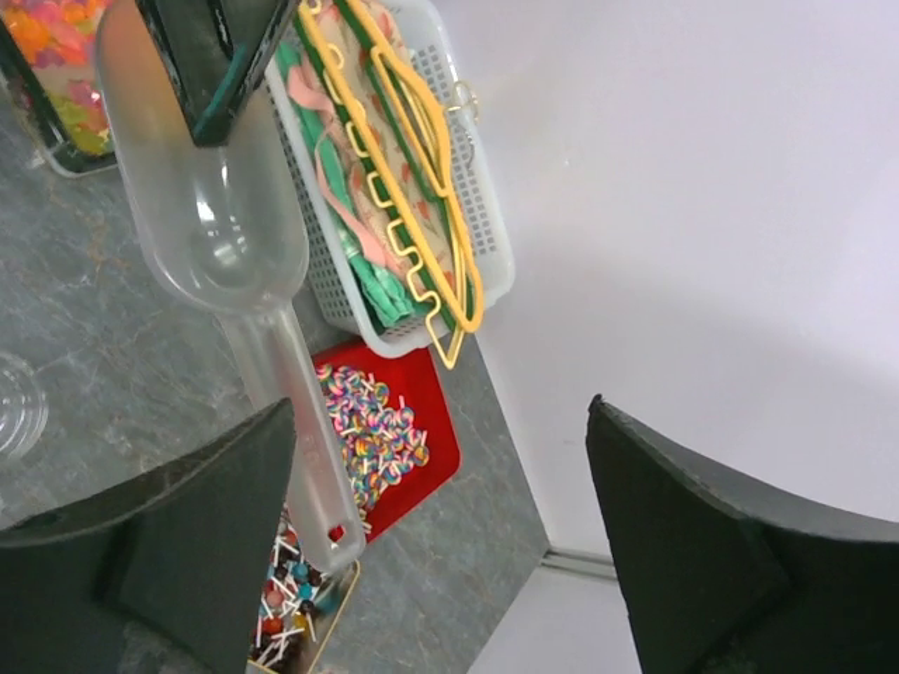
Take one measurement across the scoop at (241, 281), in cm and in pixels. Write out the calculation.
Physical size ≈ 4.9 cm
Edges: (180, 298), (307, 264)
Size in the image = √((307 - 180)² + (298 - 264)²) = 131 px
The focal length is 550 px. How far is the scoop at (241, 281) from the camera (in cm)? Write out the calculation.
Depth = focal length · physical size / size in the image = 550 · 4.9 / 131 = 20.6 cm
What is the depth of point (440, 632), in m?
0.67
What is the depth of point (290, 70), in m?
0.46
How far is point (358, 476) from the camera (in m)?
0.57
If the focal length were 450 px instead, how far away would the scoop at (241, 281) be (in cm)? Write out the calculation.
Depth = focal length · physical size / size in the image = 450 · 4.9 / 131 = 16.8 cm
